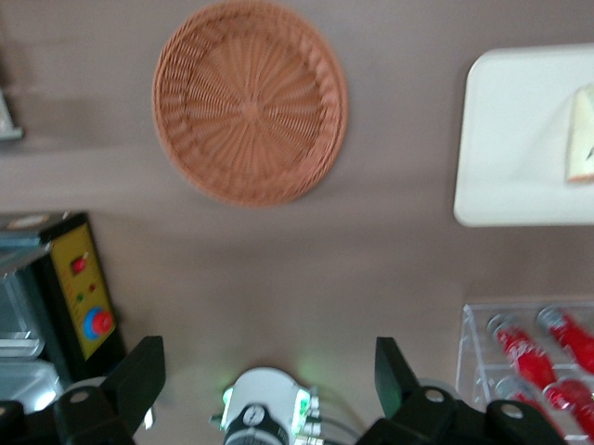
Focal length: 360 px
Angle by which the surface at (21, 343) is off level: 3 deg
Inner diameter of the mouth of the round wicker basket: 10.8 in
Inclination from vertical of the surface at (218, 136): 89 deg
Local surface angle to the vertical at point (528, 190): 89 deg
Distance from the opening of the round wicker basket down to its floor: 1.5 in
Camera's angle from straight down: 20 deg
